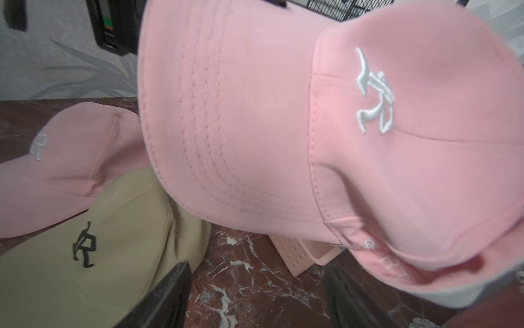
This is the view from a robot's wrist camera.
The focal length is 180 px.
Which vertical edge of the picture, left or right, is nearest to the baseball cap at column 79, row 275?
left

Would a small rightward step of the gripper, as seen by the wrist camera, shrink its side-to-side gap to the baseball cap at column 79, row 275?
no

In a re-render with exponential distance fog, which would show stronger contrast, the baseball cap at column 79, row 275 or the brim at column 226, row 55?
the brim

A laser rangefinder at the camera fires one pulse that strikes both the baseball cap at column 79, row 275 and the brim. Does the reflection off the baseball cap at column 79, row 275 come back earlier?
no

